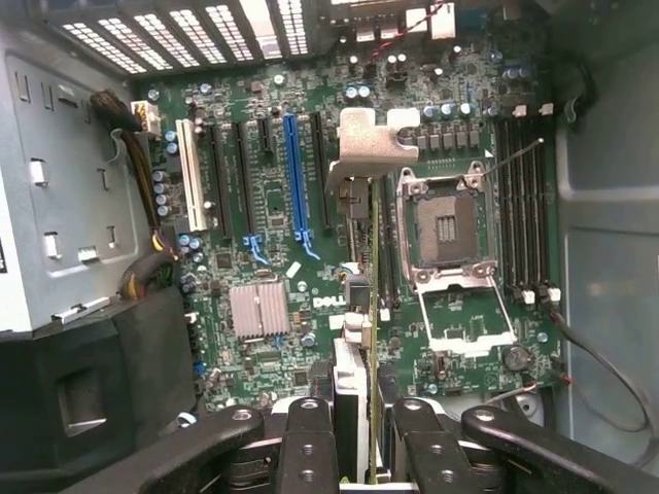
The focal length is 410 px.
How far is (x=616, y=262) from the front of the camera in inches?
10.49

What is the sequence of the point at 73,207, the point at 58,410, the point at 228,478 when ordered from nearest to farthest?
the point at 228,478
the point at 58,410
the point at 73,207

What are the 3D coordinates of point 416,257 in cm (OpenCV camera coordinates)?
(7.1, 0.5, 32.9)

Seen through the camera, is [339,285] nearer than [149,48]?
No

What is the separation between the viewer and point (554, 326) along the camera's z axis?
1.106ft

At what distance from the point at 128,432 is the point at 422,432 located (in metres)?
0.202

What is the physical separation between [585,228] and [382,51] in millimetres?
202

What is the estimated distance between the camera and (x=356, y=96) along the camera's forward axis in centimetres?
31.5

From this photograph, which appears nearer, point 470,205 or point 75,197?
point 75,197

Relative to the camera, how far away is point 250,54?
0.961 feet

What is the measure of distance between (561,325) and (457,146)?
156mm

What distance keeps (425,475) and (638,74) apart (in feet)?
0.898

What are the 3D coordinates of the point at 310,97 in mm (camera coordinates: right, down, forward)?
(-14, -122, 318)

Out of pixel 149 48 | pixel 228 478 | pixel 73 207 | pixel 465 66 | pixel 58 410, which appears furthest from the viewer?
pixel 465 66

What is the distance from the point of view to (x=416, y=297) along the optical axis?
0.333 m

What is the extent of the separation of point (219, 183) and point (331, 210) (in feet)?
0.293

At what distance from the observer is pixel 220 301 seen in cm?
33.5

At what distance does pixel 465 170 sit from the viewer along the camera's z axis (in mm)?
322

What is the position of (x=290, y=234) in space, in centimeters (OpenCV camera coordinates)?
(-3.0, -1.4, 32.8)

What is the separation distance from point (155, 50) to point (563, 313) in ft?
1.199

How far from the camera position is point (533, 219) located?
1.059 ft

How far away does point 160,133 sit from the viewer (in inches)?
12.59

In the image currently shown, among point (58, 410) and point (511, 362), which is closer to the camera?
point (58, 410)
